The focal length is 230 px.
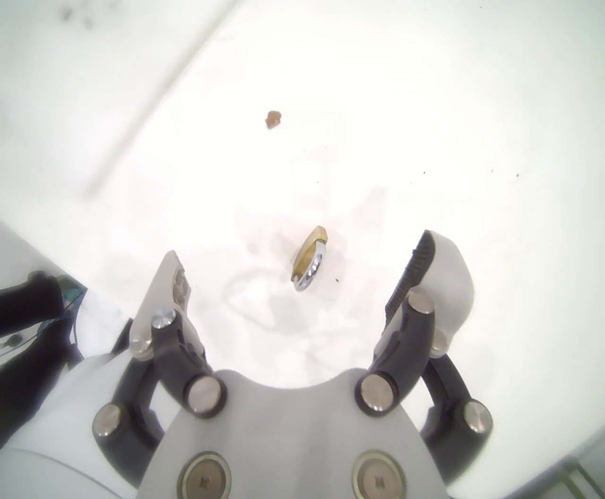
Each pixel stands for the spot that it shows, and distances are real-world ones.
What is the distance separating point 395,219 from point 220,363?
231mm

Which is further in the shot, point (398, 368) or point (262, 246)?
point (262, 246)

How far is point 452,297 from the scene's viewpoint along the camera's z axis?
0.078 m

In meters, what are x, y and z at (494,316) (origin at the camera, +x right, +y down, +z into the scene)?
(0.187, 0.076, 0.213)

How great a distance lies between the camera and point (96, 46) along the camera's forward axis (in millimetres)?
166

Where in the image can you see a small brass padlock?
(308, 258)

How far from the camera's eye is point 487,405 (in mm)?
241

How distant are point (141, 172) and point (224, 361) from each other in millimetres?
204

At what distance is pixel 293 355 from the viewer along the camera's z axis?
0.234m

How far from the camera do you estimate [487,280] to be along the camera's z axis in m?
0.204

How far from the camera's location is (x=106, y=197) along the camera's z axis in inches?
7.83

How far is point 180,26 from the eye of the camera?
0.531ft

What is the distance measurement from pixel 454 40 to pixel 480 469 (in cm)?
48.8

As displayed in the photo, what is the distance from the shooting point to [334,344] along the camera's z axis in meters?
0.228

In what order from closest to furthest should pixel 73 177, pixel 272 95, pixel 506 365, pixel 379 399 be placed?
pixel 379 399 → pixel 272 95 → pixel 73 177 → pixel 506 365

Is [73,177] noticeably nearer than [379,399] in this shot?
No

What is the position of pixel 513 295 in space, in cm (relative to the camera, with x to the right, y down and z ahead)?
(20.0, 5.3, 20.7)

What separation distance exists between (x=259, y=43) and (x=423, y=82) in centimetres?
12.8
